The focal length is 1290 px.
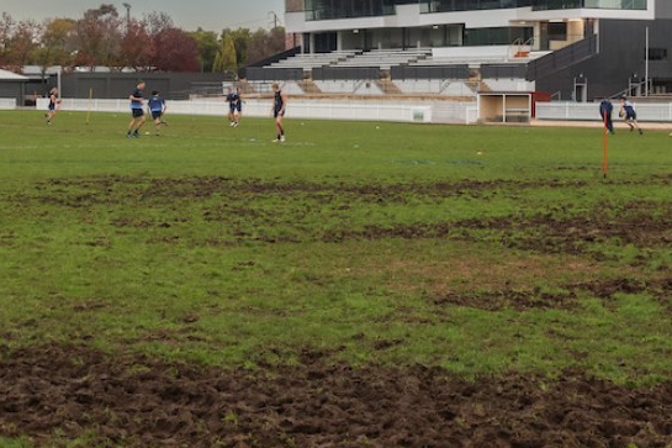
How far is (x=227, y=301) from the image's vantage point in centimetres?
1221

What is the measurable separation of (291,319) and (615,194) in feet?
44.4

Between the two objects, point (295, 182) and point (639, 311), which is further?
point (295, 182)

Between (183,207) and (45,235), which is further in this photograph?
(183,207)

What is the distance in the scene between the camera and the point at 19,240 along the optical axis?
54.3ft

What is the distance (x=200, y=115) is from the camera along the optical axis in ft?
254

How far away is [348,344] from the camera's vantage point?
403 inches

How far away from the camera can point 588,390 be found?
875cm

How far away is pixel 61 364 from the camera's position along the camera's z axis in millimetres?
9582

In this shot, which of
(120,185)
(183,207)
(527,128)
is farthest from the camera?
(527,128)

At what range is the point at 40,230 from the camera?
57.6 feet

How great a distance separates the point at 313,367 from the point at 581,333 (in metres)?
2.53

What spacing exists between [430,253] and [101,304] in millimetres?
4728

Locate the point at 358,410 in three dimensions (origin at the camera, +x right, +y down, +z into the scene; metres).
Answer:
(0.14, 1.18, 8.21)

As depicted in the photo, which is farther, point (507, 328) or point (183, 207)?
point (183, 207)

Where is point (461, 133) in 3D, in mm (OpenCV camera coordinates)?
(5044, -3606, 51481)

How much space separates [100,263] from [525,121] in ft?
179

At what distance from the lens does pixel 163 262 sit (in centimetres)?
1470

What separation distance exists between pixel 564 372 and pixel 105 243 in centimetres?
838

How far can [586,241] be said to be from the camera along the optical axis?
54.6 ft

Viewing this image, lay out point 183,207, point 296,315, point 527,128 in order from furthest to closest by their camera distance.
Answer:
1. point 527,128
2. point 183,207
3. point 296,315

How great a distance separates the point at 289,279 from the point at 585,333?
3821 millimetres

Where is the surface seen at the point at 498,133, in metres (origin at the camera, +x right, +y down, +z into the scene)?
(6.67, -3.69, 52.57)
